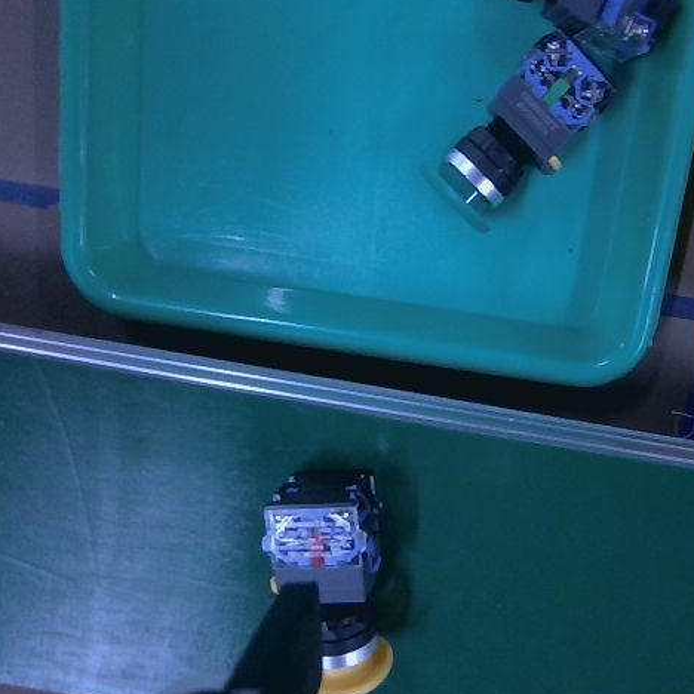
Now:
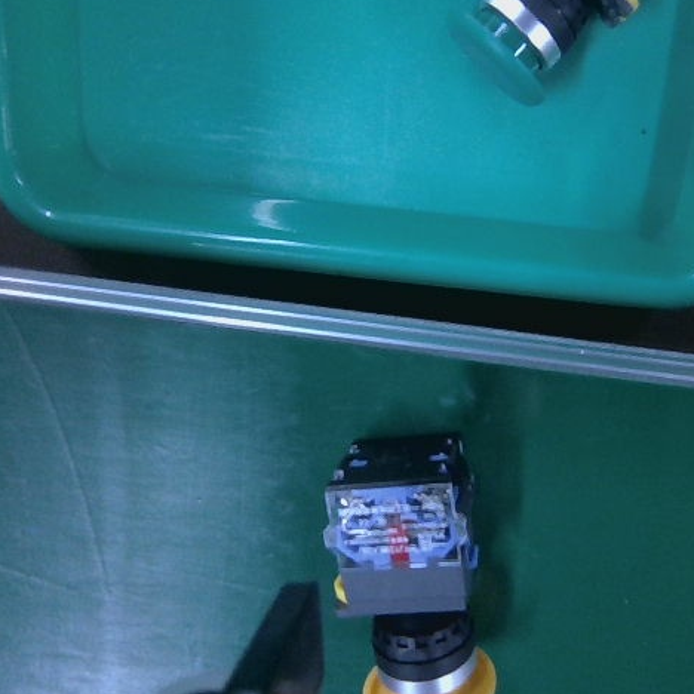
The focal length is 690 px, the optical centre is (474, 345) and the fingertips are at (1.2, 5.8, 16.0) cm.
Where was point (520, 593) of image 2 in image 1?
[417, 595]
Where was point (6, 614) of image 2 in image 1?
[15, 598]
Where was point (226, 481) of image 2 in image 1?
[194, 500]
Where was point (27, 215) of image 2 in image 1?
[96, 296]
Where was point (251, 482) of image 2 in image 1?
[213, 502]
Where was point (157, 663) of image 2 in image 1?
[133, 642]
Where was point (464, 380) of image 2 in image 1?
[380, 432]
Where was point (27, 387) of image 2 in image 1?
[48, 423]
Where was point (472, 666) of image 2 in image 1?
[373, 648]
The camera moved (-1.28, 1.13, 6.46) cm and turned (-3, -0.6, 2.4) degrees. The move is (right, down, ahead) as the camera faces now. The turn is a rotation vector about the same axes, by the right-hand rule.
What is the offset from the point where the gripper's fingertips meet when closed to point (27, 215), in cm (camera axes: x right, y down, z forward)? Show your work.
Match in image 1: (96, 296)
Lens distortion: small
With the camera's turn undone = (96, 296) rotated by (3, 0.6, -2.4) degrees = (101, 276)
Disparity in x = 101 - 27 = 74 px
Pixels from centre = 101 - 474 = -373 px
Depth = (focal length * move right - pixels from centre * move ahead) / disparity = (690 * (-1.28) - (-373) * 6.46) / 74 = (-883.2 - (-2409.58)) / 74 = 1526.38 / 74 = 20.6 cm
Right of the camera = (x - centre x) * depth / focal length = (27 - 474) * 20.6 / 690 = -13.3 cm
Down from the camera = (y - centre y) * depth / focal length = (215 - 345) * 20.6 / 690 = -3.9 cm
From the fingertips = (right, down, depth) - fingertips = (-13.3, -3.9, 20.6) - (1.2, 5.8, 16.0) = (-14.5, -9.7, 4.6) cm
Between the fingers? no
